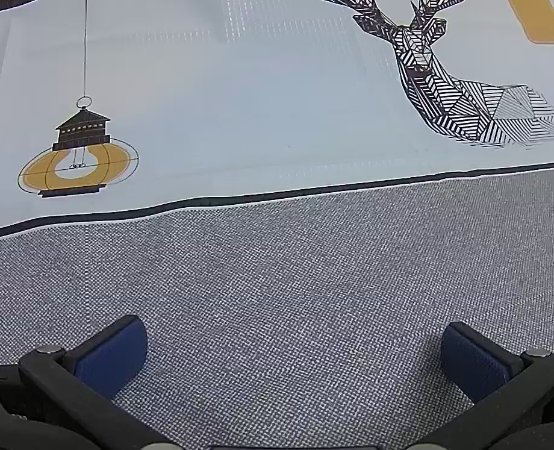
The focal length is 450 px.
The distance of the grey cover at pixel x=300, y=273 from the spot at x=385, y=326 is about 0.038 meters.
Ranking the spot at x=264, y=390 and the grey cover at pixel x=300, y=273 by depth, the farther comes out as the grey cover at pixel x=300, y=273.
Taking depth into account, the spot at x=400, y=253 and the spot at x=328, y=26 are 0.184 meters apart.
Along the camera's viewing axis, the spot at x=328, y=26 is 0.287 meters out.
